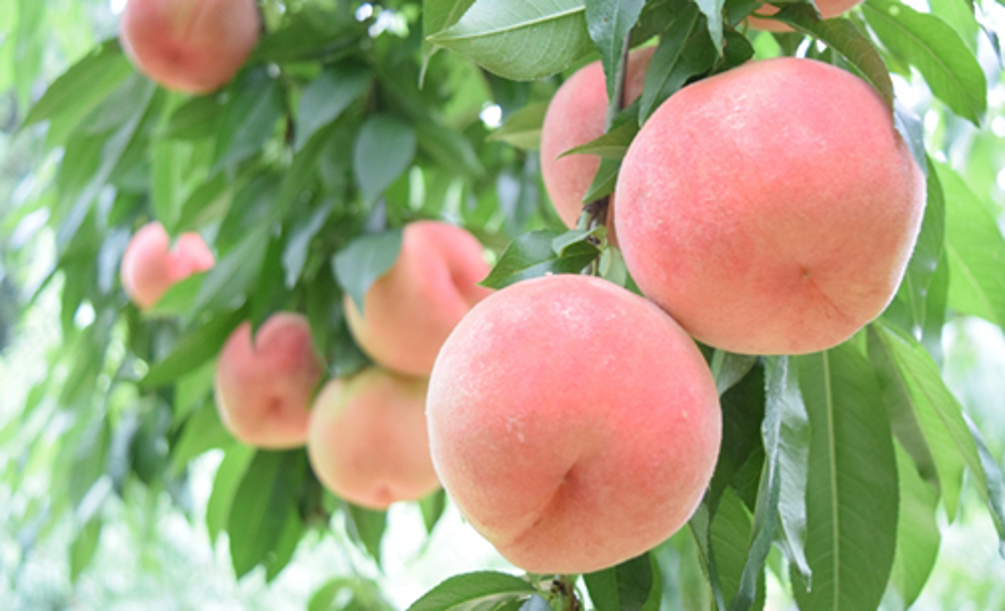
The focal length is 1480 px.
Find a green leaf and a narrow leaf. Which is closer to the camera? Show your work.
Green leaf: pixel (923, 411), depth ≈ 51.4 cm
Narrow leaf: pixel (537, 259), depth ≈ 44.2 cm
Comparison: 44.2 < 51.4
Closer: narrow leaf
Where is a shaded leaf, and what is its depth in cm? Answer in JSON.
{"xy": [847, 483], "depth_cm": 49.0}
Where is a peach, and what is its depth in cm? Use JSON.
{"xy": [771, 207], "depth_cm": 38.6}
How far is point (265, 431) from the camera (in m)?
0.749
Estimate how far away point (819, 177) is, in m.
0.385
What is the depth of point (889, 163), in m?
0.391
